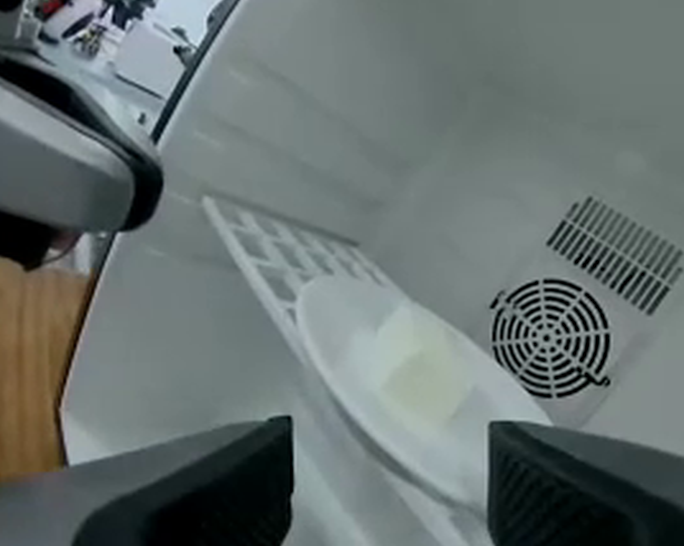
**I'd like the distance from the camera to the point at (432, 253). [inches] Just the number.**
12.5

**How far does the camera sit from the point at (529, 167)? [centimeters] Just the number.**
27.3

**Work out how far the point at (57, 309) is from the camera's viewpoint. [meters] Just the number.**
0.446

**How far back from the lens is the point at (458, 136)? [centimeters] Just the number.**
31.6

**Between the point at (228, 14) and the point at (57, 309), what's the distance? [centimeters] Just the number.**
44.4

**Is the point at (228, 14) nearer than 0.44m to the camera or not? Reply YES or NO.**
YES

